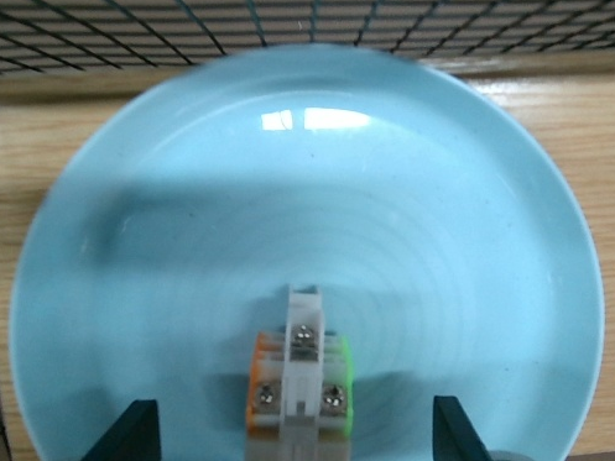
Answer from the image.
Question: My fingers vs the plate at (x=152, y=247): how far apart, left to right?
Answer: Maybe 0.047m left.

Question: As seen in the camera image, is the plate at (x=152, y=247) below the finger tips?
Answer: No.

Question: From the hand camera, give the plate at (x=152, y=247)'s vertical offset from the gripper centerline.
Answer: 0.056m up relative to the gripper axis.

